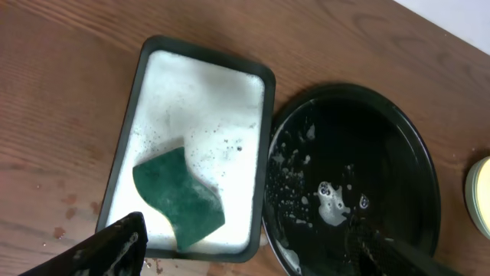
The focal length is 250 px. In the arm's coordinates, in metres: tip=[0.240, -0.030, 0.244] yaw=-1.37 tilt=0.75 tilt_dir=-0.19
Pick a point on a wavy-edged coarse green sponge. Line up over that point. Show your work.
Wavy-edged coarse green sponge: pixel (178, 197)
Where the gripper would land: (182, 205)
Offset right in the picture ≈ -0.005 m
Offset up in the picture ≈ 0.009 m
Picture right, in the arm's axes = (cos(yaw), sin(yaw)) = (cos(-1.37), sin(-1.37)) = (0.199, -0.980)
Picture up, in the arm's axes = (-sin(yaw), cos(yaw)) = (0.980, 0.199)
Move = offset right × picture right + offset up × picture up = -0.005 × (0.199, -0.980) + 0.009 × (0.980, 0.199) = (0.008, 0.007) m
Target = tip + move = (0.240, -0.030) + (0.008, 0.007) = (0.248, -0.023) m
Length of the move = √(0.008² + 0.007²) = 0.011 m
Already lined up (within 0.02 m)? 0.011 < 0.02, so yes
